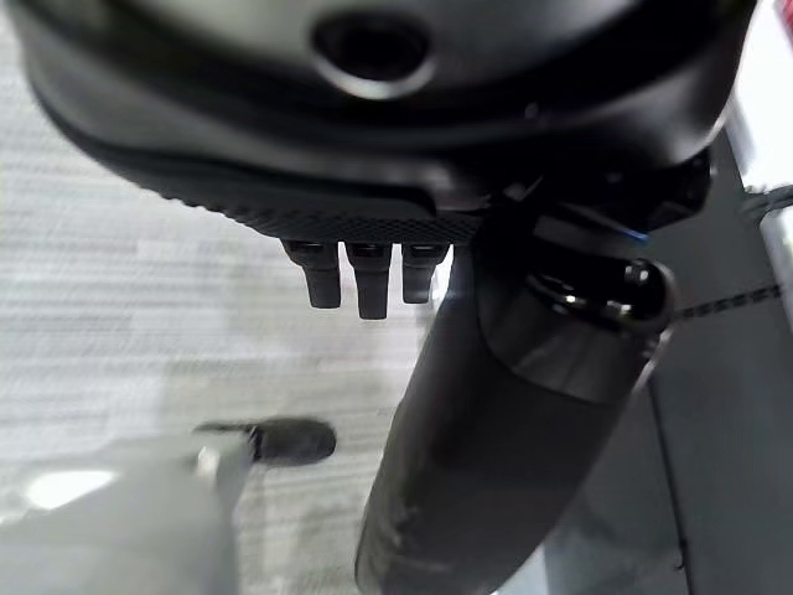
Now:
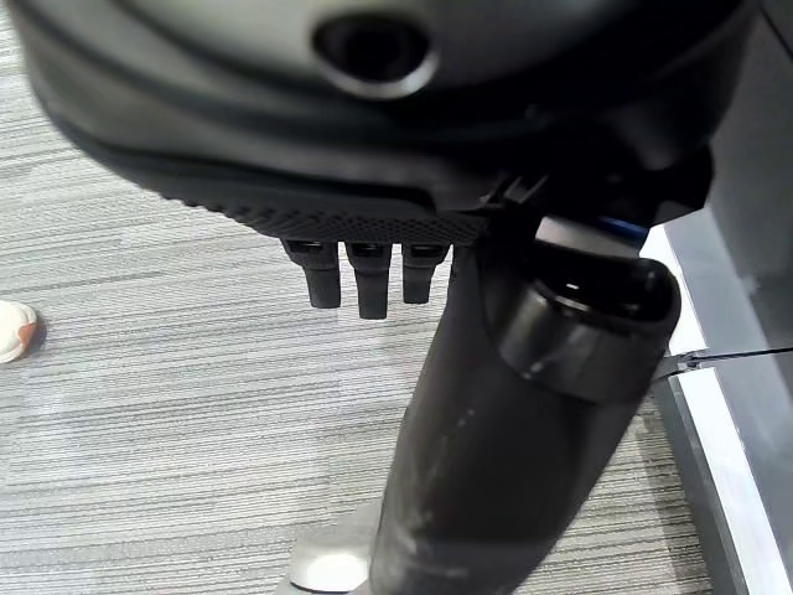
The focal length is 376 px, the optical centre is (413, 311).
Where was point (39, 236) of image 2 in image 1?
out of view
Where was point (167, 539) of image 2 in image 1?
out of view
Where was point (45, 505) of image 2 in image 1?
out of view
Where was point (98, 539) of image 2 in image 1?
out of view
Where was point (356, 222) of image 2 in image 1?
on the gripper
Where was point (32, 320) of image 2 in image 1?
out of view
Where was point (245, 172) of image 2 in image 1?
on the gripper
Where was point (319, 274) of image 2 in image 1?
on the gripper
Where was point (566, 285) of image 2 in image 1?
on the gripper
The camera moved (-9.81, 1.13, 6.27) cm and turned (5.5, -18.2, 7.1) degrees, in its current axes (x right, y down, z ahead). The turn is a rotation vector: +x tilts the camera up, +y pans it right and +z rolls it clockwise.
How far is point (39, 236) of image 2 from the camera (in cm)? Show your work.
Match in image 1: out of view, so can't triangulate
Estimated depth ~ 66.1 cm
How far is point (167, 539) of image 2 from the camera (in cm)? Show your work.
Match in image 1: out of view, so can't triangulate
Estimated depth ~ 50.3 cm
